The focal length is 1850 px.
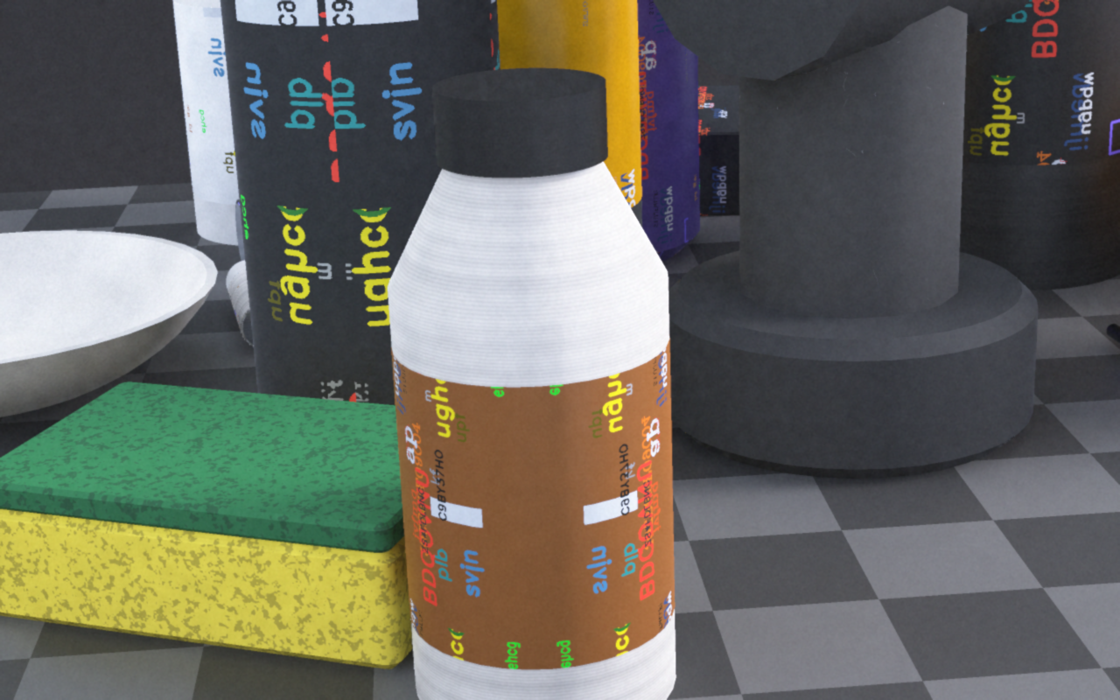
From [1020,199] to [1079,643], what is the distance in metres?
0.235

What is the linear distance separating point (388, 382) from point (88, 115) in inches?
27.30

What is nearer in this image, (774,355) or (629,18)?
(774,355)

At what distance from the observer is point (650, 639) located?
1.101 feet

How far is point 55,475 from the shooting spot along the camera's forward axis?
14.88 inches

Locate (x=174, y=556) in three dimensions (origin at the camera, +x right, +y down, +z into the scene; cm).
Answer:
(-7.6, 4.1, 36.6)

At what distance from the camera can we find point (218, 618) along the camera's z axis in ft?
1.205

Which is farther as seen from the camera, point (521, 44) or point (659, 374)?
point (521, 44)

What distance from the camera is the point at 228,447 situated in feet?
1.277

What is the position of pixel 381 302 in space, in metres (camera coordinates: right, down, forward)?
(-0.042, -0.011, 0.436)

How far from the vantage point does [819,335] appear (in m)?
0.433

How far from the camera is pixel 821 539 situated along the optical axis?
40.9 centimetres

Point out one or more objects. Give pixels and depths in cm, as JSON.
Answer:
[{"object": "bottle", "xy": [534, 406], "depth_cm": 31.1}]

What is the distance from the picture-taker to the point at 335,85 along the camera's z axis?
1.377 ft

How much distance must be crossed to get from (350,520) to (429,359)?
0.051 meters

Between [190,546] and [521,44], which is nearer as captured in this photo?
[190,546]

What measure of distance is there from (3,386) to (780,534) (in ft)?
0.661

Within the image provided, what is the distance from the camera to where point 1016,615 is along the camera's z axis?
1.219ft
